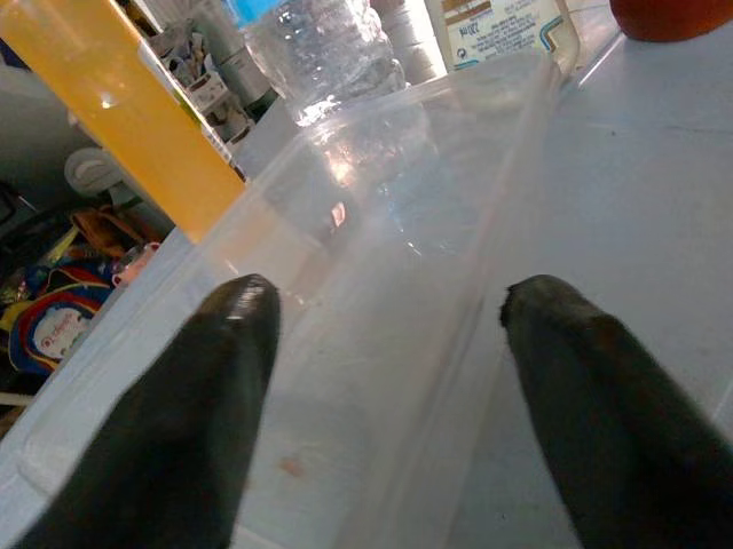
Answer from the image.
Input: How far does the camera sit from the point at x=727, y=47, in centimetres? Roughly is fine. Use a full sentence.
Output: The z-distance from the camera to the point at x=727, y=47 is 17 centimetres.
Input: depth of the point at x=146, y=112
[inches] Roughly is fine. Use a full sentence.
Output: The camera is separated from the point at x=146, y=112 by 9 inches.
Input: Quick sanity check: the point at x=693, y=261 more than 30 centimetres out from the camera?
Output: no
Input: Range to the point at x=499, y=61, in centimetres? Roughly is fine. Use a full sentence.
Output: From the viewpoint of this photo, the point at x=499, y=61 is 20 centimetres away.
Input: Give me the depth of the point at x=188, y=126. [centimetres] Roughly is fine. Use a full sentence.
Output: Seen from the camera, the point at x=188, y=126 lies at a depth of 24 centimetres.
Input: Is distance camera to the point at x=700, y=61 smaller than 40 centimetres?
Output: yes
